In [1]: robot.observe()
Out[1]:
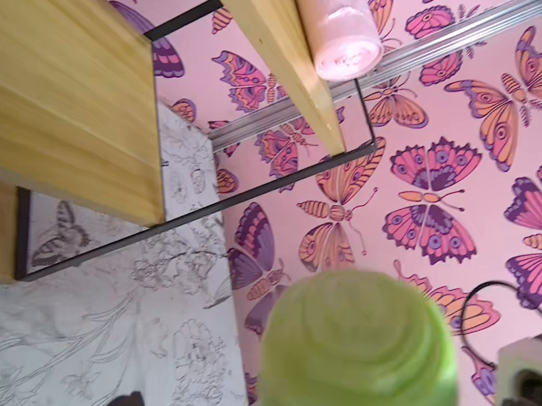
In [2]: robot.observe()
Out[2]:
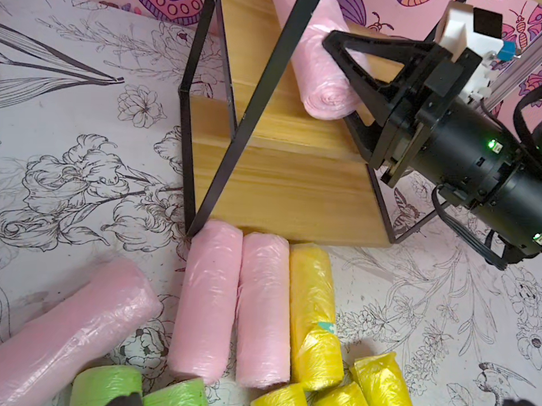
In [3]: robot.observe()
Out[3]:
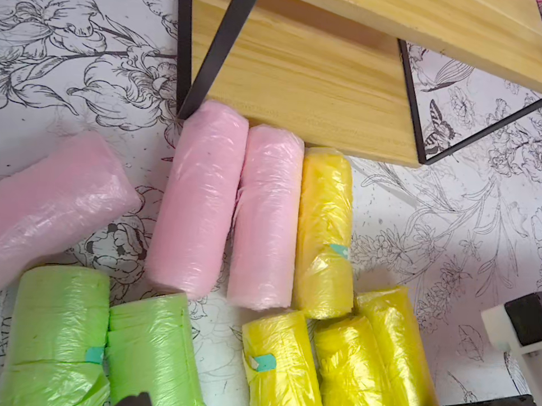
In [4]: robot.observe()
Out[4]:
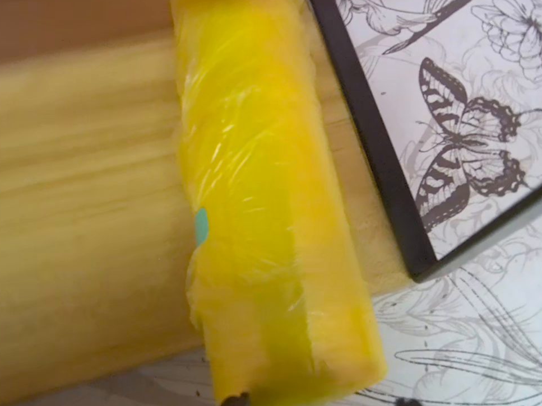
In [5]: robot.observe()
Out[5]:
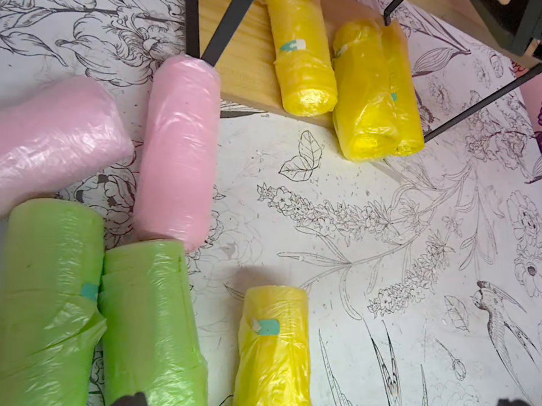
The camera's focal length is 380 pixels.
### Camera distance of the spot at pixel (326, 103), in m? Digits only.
0.367

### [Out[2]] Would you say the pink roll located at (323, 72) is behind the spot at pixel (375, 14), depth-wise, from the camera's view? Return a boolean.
false

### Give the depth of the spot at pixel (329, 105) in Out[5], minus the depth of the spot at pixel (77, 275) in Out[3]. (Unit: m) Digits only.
0.128

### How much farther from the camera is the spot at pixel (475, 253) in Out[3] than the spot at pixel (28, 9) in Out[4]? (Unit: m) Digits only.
0.247

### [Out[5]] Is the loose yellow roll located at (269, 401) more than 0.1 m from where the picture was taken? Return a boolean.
true

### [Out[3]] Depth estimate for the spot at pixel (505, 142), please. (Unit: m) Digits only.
0.554

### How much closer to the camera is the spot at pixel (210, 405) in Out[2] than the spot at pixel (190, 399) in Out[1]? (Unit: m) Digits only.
0.218

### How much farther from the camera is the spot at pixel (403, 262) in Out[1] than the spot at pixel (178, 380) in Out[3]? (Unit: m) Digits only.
0.446

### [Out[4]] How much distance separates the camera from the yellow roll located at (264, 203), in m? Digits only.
0.111

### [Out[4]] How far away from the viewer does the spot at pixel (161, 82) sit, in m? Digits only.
0.181

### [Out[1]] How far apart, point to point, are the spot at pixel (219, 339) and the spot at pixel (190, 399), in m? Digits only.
0.123

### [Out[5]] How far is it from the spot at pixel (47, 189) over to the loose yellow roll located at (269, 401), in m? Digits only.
0.186

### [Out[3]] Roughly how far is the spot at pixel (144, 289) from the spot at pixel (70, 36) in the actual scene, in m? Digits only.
0.199

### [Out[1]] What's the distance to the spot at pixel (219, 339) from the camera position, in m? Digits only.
0.685

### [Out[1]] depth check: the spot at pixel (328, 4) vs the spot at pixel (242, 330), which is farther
spot at pixel (242, 330)

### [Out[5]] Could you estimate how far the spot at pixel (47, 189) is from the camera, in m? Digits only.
0.250

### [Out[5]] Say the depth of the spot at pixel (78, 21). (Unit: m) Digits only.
0.326

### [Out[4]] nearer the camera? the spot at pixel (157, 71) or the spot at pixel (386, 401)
spot at pixel (386, 401)

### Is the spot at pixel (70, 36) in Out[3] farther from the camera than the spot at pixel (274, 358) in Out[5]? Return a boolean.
true

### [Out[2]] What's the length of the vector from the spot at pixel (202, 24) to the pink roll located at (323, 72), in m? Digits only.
0.217

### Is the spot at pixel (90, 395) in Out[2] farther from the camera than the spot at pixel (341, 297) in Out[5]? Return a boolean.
false

